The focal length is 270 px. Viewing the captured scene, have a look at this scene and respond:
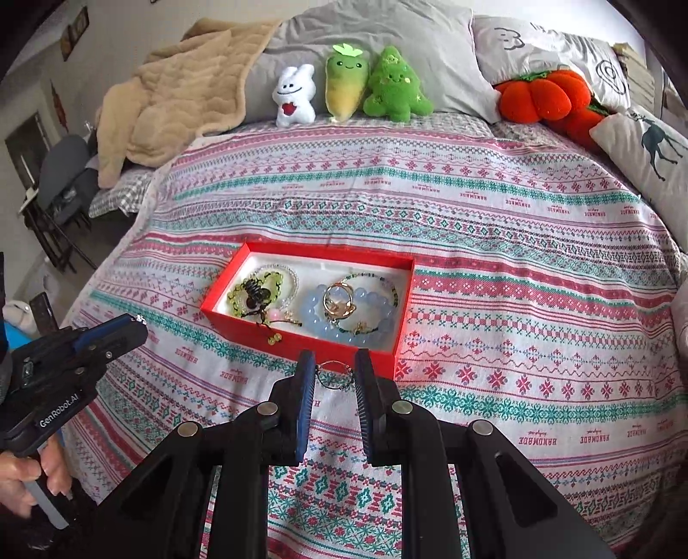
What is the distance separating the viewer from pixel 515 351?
0.635 feet

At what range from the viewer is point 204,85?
2.121 ft

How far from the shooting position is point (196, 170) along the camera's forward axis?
0.54 meters

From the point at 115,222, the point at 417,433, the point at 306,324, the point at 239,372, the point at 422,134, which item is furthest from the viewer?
the point at 115,222

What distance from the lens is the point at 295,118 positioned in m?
0.59

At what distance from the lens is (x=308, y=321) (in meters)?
0.22

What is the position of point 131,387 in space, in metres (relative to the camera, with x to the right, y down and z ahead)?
(-0.249, 0.118, 0.233)

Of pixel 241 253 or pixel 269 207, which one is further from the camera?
pixel 269 207

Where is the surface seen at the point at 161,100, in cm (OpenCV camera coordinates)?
(-67.9, -73.2, 64.8)

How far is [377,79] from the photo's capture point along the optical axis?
1.571ft

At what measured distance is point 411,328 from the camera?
24.0 cm

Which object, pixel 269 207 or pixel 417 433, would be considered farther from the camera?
pixel 269 207

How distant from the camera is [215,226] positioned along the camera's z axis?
38.4cm

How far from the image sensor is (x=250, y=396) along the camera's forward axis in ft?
0.72

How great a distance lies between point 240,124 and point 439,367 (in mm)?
896

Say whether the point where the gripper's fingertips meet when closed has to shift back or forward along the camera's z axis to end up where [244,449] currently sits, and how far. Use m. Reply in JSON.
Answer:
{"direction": "back", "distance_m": 0.071}

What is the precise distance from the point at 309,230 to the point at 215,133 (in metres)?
0.57

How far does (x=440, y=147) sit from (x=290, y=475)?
48.9 centimetres

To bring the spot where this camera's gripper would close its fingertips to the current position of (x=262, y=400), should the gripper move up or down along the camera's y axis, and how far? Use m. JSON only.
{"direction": "down", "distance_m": 0.060}

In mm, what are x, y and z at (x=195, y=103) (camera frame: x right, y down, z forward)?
(-510, -672, 671)

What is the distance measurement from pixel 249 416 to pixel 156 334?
0.28m

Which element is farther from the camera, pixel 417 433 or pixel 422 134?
pixel 422 134

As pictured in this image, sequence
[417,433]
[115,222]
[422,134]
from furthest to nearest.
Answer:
1. [115,222]
2. [422,134]
3. [417,433]

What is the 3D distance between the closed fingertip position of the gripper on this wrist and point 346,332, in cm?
7.7

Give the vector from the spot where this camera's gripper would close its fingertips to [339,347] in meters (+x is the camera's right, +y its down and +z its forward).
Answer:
(0.001, 0.003, 0.053)

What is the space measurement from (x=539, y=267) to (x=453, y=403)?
19.3 cm

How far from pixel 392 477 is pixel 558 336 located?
205 millimetres
